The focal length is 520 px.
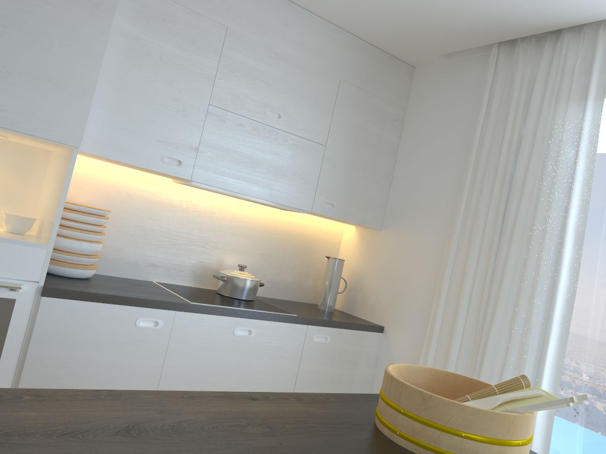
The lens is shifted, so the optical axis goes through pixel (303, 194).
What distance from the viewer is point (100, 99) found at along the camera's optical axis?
2.46 m

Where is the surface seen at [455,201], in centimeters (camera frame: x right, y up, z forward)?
(90, -5, 308)

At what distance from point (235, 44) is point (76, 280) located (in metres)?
1.46

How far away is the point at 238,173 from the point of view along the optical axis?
9.48ft

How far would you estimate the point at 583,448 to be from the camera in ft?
7.62

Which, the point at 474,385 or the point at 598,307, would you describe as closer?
the point at 474,385

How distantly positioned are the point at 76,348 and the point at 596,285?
7.75 feet

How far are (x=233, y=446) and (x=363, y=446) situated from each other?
1.04ft

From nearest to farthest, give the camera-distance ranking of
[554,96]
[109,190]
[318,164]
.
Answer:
[554,96] → [109,190] → [318,164]

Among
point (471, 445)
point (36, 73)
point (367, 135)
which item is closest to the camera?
point (471, 445)

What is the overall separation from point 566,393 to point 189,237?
2149 mm

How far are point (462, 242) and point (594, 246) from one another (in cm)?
65

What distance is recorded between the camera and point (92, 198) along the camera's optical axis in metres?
2.83

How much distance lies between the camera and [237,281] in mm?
3055

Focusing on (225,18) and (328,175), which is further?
(328,175)

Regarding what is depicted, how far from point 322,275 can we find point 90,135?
1.93m

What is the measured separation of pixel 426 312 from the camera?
121 inches

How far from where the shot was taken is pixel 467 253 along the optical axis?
2.86 metres

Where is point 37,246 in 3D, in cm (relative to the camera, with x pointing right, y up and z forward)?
(-110, -22, 218)

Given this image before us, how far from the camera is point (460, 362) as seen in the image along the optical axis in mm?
2704

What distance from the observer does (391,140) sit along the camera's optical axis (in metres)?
3.53

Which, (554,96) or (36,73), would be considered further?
(554,96)

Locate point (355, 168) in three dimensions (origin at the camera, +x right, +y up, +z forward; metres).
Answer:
(0.34, 0.16, 3.37)
